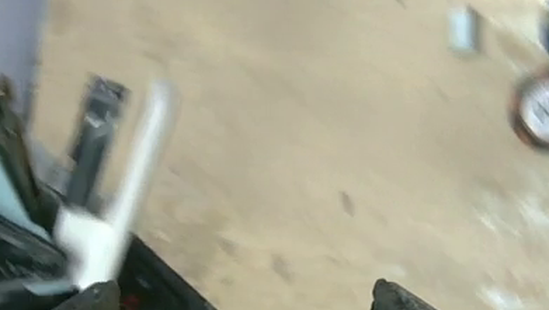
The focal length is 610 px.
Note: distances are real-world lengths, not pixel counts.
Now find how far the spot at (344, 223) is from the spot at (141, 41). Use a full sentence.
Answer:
The estimated distance from the spot at (344, 223) to the spot at (141, 41) is 10.1 inches.
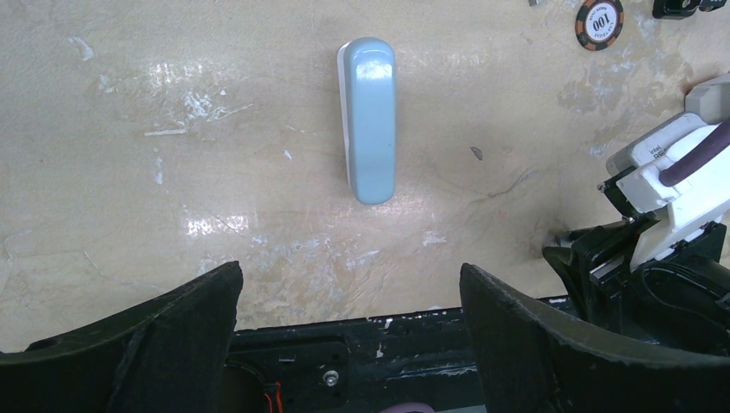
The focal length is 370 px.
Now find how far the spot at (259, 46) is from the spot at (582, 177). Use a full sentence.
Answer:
The estimated distance from the spot at (259, 46) to the spot at (582, 177) is 11.1 inches.
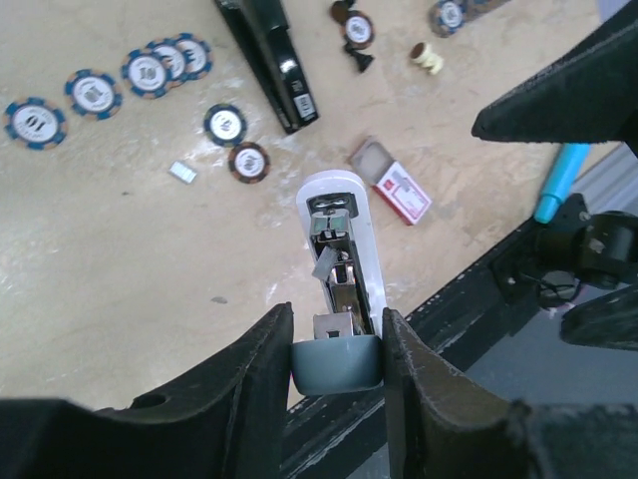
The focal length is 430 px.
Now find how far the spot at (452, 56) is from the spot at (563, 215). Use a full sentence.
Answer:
The estimated distance from the spot at (452, 56) to the spot at (563, 215) is 10.7 inches.
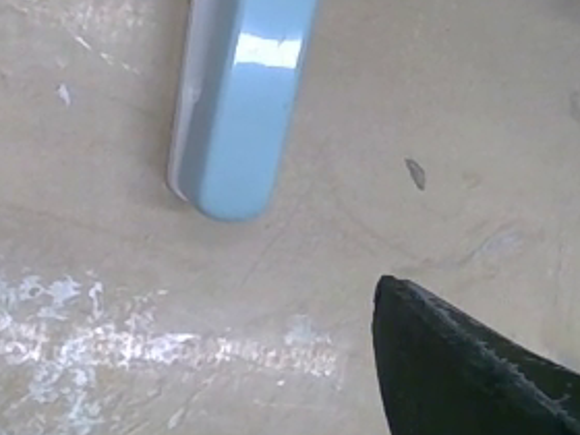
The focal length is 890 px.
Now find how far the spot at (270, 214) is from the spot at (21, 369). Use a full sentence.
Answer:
The estimated distance from the spot at (270, 214) to the spot at (21, 369) is 4.4 inches.
